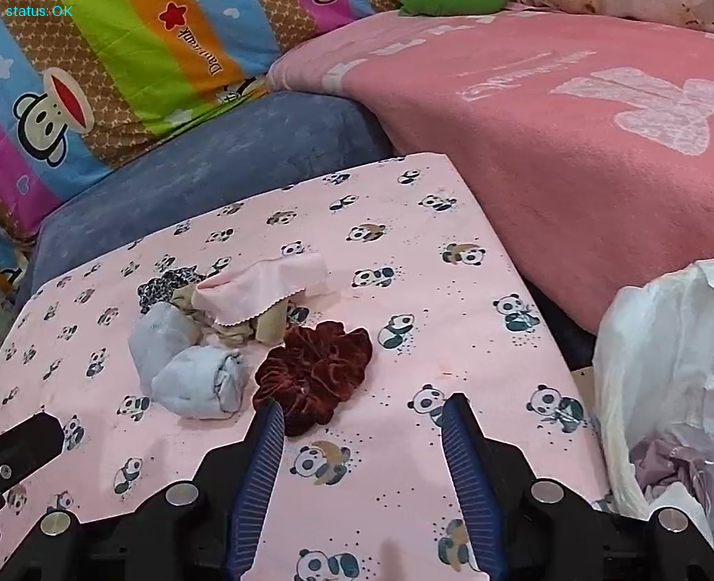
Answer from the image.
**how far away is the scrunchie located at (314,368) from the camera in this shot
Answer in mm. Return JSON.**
{"answer_mm": 263}

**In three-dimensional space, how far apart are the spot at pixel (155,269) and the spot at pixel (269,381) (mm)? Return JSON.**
{"answer_mm": 286}

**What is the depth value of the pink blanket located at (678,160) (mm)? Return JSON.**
{"answer_mm": 304}

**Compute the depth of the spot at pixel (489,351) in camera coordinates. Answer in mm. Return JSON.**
{"answer_mm": 270}

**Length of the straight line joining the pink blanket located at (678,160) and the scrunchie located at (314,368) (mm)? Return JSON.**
{"answer_mm": 356}

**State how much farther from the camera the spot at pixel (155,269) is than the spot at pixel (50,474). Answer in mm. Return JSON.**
{"answer_mm": 190}

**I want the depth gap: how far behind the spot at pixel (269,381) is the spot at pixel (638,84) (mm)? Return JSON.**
{"answer_mm": 161}

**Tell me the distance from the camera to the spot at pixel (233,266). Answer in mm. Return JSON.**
{"answer_mm": 426}

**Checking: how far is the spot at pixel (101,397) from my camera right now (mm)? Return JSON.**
{"answer_mm": 339}

